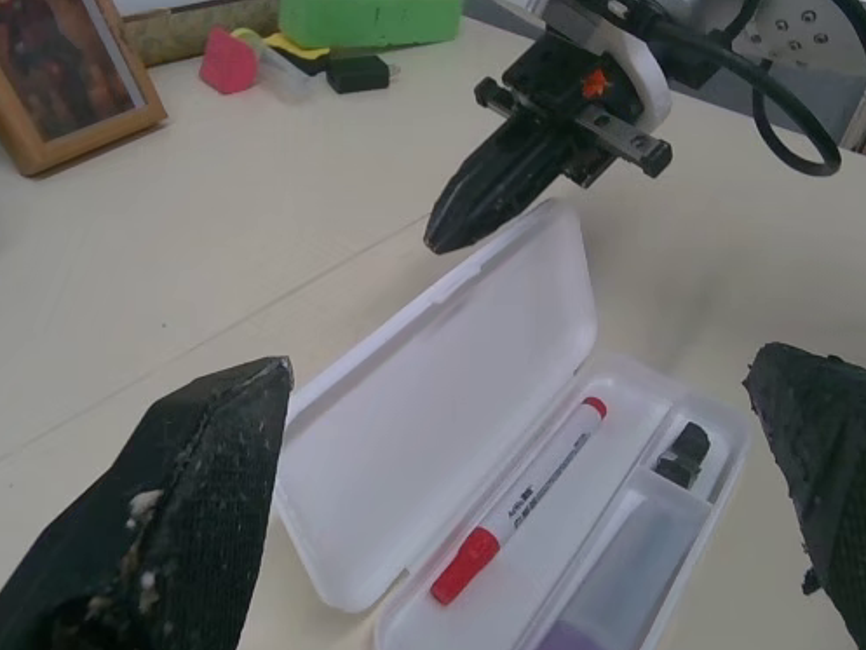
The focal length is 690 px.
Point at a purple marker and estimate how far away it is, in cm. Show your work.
Pixel: (598, 631)
Edge pixels: (572, 598), (637, 642)
Size in the image = sqrt((637 - 572)^2 + (642 - 598)^2) = 78 px
Real size: about 2.8 cm
Distance from the camera = focal length * real size / size in the image = 690 * 2.8 / 78 = 24.8 cm
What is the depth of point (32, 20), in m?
0.471
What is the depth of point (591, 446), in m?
0.326
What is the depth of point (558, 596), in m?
0.269
